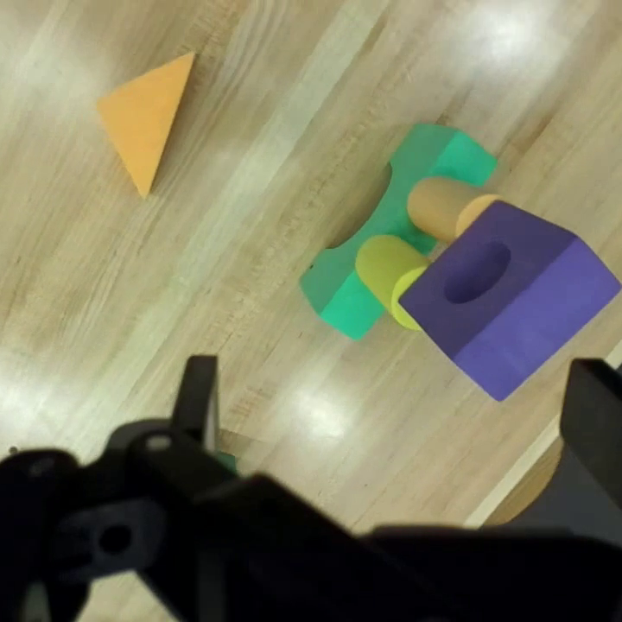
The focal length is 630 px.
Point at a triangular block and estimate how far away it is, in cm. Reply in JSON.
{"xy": [147, 122], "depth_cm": 41.2}
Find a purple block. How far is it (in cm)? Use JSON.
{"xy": [510, 303], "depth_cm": 27.9}
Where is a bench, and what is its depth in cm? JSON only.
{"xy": [69, 260], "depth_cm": 47.3}
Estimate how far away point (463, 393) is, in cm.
56.7
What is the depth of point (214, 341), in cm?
51.3
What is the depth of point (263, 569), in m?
0.082
